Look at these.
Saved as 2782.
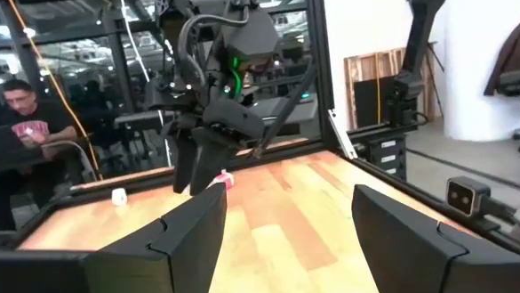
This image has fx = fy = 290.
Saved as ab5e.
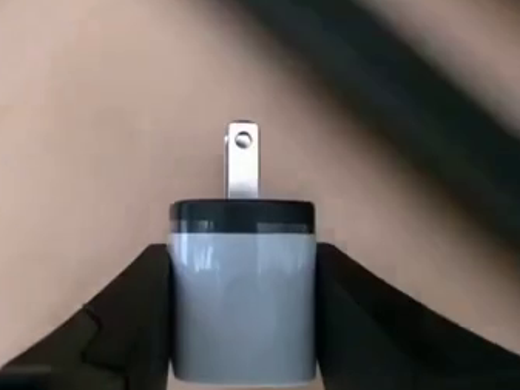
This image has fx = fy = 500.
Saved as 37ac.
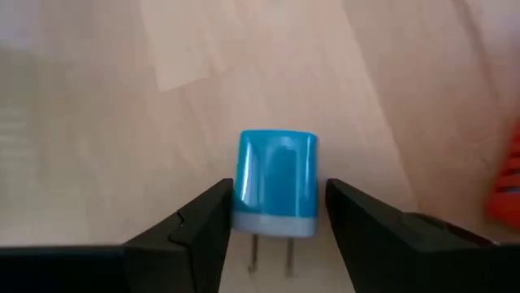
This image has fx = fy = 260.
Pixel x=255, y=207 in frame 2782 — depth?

Approximately 56.7 cm

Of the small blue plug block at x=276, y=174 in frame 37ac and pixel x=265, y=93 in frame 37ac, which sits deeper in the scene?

Pixel x=265, y=93 in frame 37ac

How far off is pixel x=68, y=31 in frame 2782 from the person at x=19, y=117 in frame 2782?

Approximately 146.5 cm

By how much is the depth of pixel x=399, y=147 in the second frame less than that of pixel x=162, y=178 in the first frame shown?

65.7 cm

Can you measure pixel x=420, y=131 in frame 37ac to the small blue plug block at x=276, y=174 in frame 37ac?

Approximately 6.8 cm

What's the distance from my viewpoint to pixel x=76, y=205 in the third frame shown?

Approximately 11.8 cm

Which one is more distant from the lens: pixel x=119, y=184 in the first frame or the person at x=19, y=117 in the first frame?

The person at x=19, y=117 in the first frame

